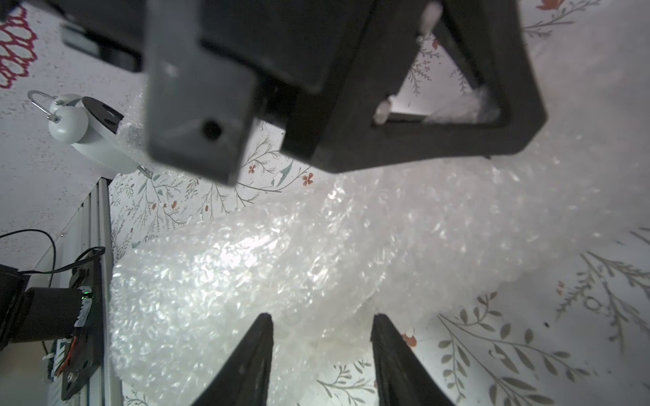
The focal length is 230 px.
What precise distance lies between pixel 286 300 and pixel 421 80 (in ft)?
0.682

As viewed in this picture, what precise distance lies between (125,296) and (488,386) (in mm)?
194

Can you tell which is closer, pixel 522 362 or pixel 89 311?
pixel 522 362

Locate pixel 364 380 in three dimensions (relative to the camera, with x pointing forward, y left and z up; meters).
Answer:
(0.148, -0.028, -0.111)

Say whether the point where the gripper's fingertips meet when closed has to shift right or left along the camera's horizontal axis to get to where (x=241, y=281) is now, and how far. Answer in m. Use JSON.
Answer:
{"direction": "left", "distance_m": 0.035}

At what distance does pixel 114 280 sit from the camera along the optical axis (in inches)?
4.71

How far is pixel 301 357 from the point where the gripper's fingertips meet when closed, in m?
0.024

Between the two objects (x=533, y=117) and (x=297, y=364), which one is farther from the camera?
(x=297, y=364)

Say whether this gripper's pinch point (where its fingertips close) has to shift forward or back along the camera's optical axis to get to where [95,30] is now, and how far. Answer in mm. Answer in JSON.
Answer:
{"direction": "back", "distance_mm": 42}

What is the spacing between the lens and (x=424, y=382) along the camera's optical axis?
0.061 metres

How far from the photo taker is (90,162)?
51.2 cm

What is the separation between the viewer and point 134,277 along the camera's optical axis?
0.367 ft

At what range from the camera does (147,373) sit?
11.1 cm

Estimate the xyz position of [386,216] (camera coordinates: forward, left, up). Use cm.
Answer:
(8.7, -2.4, -0.6)

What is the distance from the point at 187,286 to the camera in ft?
0.335

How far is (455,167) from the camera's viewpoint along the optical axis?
0.288ft

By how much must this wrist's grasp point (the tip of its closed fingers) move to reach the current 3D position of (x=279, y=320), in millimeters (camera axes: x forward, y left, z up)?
(2, 19, 2)

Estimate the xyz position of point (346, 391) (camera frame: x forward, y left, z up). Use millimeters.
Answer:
(151, -16, -120)

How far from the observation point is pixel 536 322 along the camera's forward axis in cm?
12.0

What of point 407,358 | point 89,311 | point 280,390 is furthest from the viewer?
point 89,311

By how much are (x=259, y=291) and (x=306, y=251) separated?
27 mm

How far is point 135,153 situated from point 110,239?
0.183 m

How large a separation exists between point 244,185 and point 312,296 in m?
0.210

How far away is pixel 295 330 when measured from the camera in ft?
0.323

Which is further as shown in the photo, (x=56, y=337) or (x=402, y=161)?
(x=56, y=337)

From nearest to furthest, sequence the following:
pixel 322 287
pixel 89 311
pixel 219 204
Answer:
pixel 322 287 < pixel 219 204 < pixel 89 311

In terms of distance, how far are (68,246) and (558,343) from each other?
0.761m
